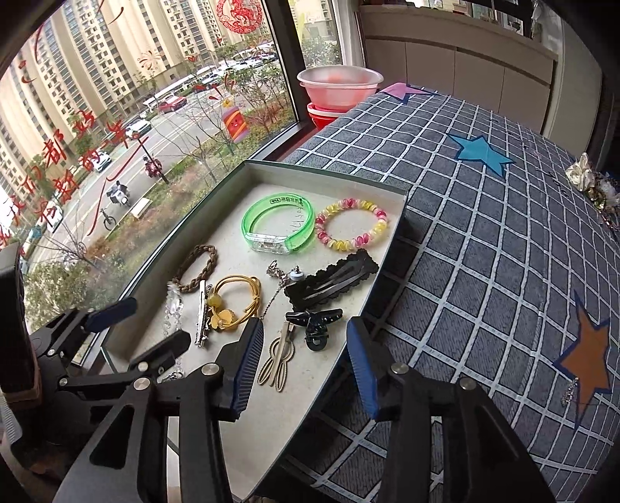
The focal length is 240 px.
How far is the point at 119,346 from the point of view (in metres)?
0.191

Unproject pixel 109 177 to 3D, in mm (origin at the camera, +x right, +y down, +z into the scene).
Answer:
(-644, -289, 554)

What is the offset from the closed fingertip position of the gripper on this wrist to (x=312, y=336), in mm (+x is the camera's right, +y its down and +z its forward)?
(6, 17, 42)

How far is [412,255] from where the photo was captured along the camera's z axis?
20.4cm

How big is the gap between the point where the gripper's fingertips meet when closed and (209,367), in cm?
6.4

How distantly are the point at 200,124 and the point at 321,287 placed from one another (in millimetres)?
894

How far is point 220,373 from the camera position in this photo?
0.244ft

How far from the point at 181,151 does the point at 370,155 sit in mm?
765

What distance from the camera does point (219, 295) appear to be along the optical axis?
214mm

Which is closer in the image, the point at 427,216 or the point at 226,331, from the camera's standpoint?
the point at 226,331

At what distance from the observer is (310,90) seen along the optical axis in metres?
0.847

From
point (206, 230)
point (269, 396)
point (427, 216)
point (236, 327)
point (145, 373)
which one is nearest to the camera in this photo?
point (145, 373)

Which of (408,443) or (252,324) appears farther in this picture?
(252,324)

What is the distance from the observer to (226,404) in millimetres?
64

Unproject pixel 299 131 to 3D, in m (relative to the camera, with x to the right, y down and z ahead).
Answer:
(-0.021, -0.709, 1.130)

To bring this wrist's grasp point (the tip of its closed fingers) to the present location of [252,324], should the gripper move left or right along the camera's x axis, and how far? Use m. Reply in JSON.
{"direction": "left", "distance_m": 0.025}

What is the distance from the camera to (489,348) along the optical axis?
143 mm

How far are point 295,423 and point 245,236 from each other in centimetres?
17.2

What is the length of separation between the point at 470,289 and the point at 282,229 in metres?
0.193

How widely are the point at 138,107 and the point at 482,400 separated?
96.2 centimetres

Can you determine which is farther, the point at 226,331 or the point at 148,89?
the point at 148,89

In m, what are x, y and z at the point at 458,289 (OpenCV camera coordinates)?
(0.136, 0.022, 0.177)

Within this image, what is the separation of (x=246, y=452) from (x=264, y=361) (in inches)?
3.10

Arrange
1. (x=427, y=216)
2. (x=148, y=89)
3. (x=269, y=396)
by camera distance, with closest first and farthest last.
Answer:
(x=269, y=396) < (x=427, y=216) < (x=148, y=89)

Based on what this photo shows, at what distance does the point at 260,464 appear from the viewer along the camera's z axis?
131mm

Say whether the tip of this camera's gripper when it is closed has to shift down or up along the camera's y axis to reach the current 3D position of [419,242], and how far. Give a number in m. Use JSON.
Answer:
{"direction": "up", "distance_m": 0.058}

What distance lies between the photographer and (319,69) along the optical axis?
0.907 metres
